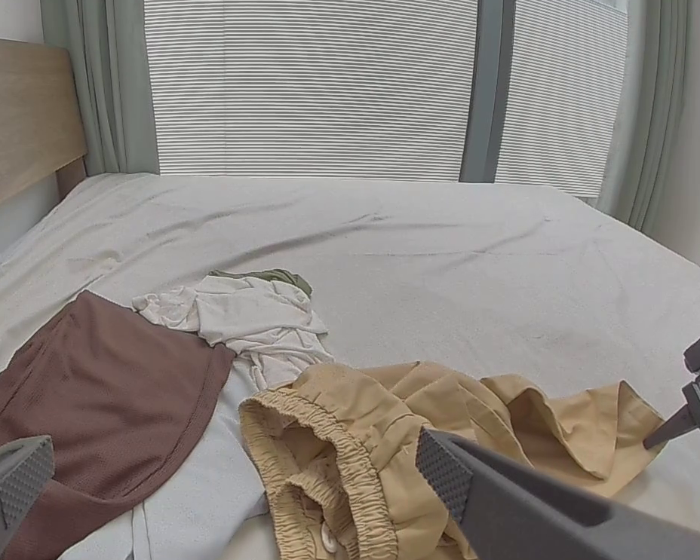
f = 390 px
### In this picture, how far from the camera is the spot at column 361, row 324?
It's about 0.625 metres away.

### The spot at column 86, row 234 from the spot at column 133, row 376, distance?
Looks like 0.543 metres.

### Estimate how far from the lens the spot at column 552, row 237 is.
The spot at column 552, row 237 sits about 1.101 metres away.

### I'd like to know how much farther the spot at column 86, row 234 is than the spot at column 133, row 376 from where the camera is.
It's 0.359 metres farther away.

